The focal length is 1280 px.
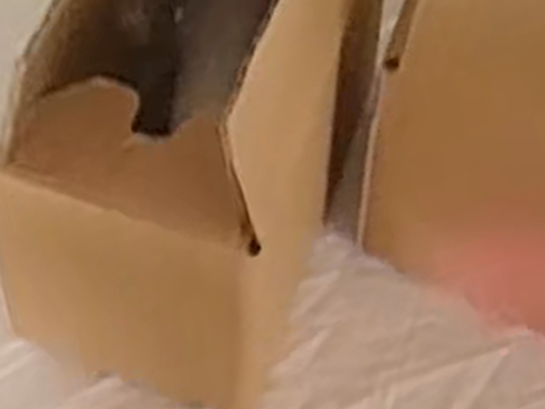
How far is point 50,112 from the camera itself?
1.371 feet

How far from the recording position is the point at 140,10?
1.618 ft

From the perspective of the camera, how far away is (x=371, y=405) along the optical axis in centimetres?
48.3

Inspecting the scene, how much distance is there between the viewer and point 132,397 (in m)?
0.484

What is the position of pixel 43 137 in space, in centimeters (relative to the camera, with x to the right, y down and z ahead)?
(-7.3, -2.1, 41.0)

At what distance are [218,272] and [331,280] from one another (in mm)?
113

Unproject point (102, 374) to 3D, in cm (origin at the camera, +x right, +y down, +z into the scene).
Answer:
(-6.4, 6.4, 48.9)

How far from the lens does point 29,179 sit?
40.2 centimetres

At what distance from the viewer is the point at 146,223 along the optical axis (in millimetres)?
399

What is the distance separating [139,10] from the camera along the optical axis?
0.493 meters

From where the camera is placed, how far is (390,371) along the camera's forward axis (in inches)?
19.24

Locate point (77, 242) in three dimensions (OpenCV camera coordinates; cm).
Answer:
(-6.2, 1.2, 41.0)

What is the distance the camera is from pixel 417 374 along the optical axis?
48.8 cm
